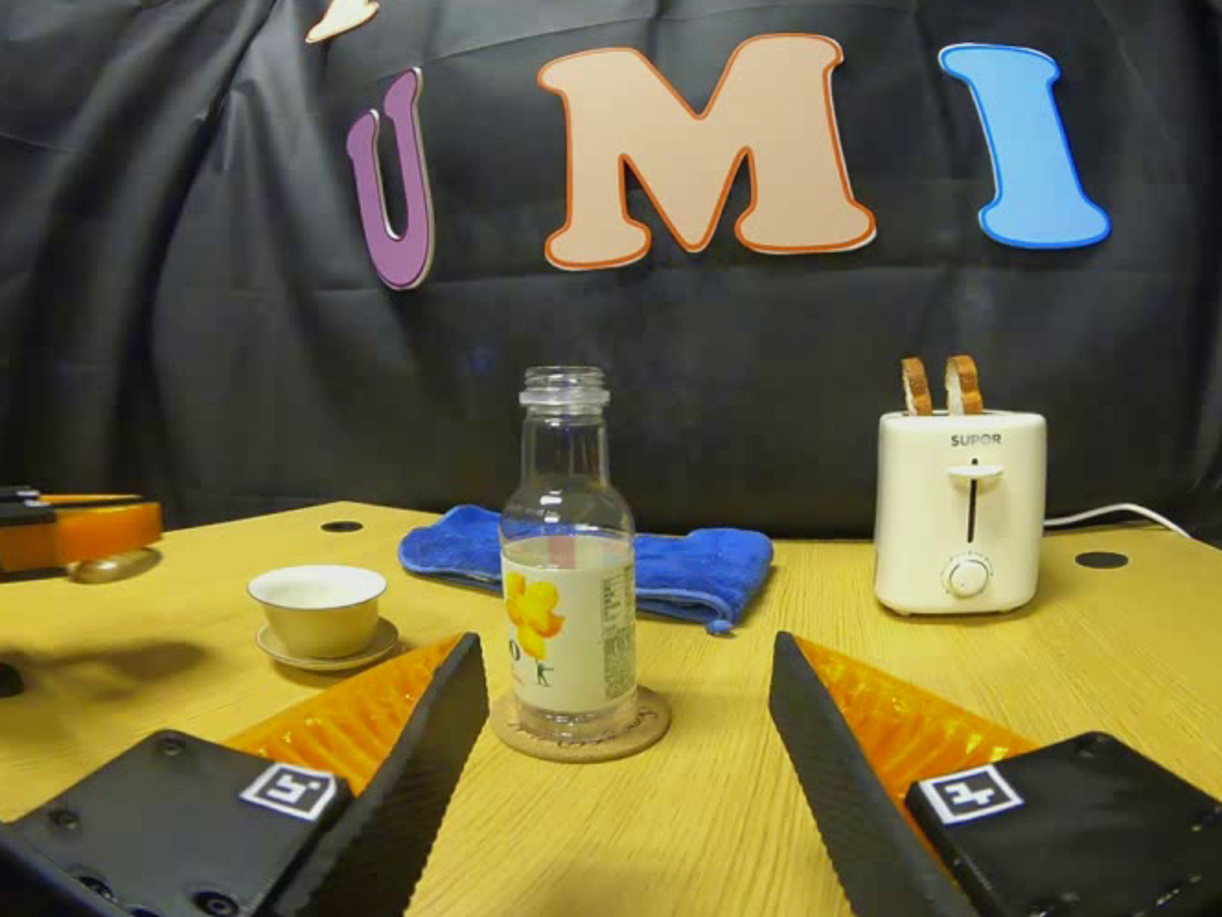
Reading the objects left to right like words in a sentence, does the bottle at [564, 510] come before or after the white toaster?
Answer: Before
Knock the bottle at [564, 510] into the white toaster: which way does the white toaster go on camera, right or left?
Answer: Right
